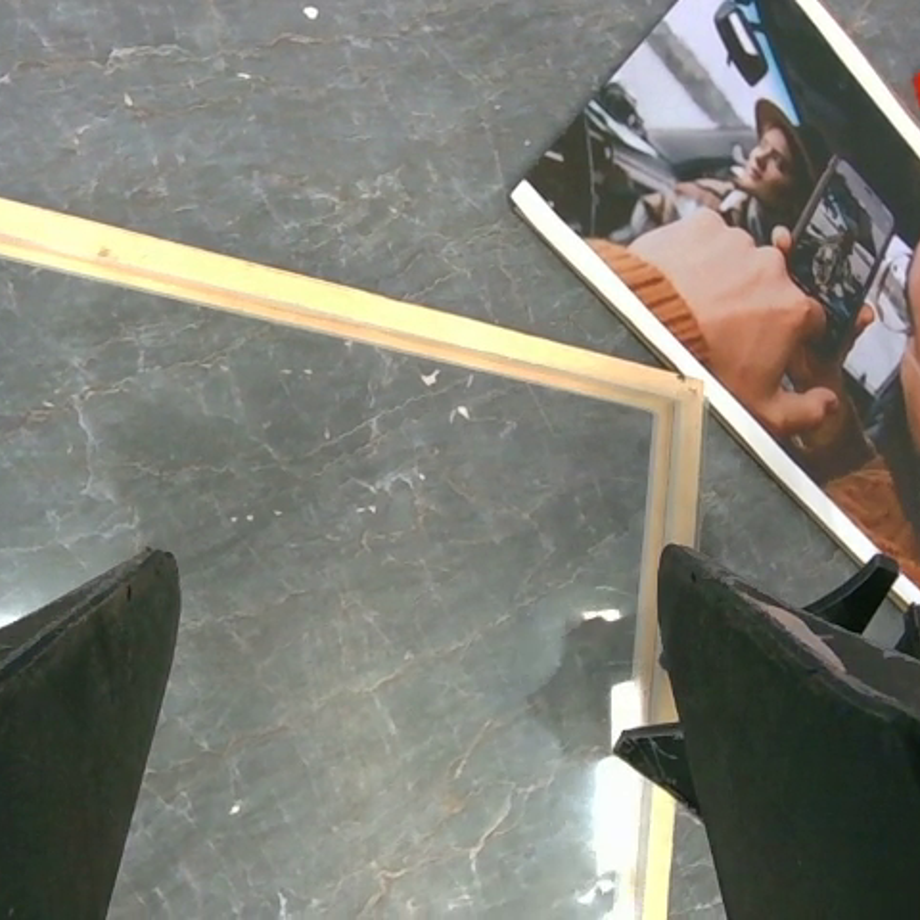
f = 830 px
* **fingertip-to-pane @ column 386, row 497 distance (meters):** 0.268
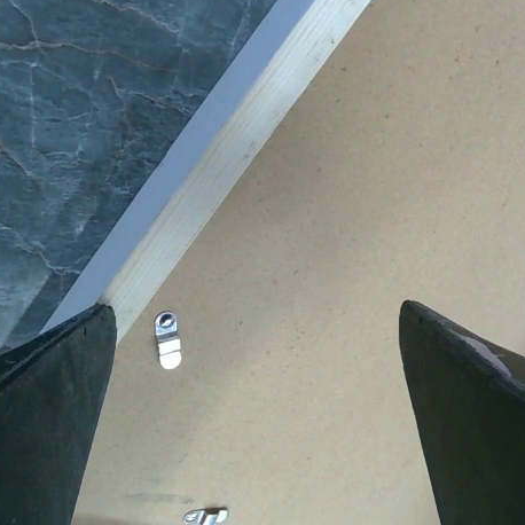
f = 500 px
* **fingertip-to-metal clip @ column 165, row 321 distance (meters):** 0.043
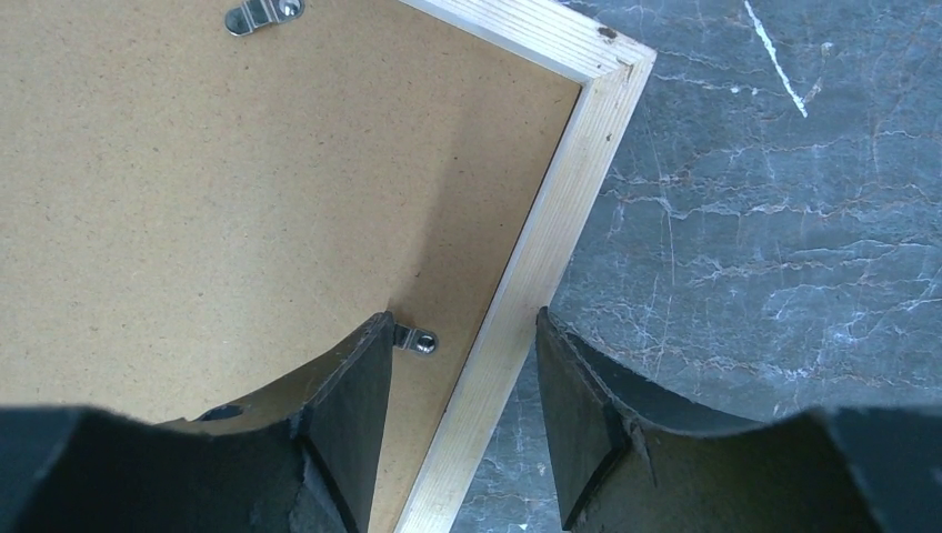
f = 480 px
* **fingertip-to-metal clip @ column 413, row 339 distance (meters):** 0.018
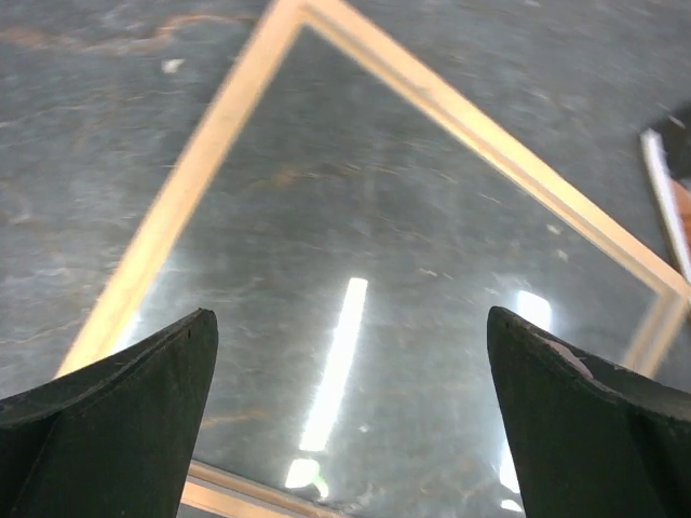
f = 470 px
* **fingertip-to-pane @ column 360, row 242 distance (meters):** 0.193
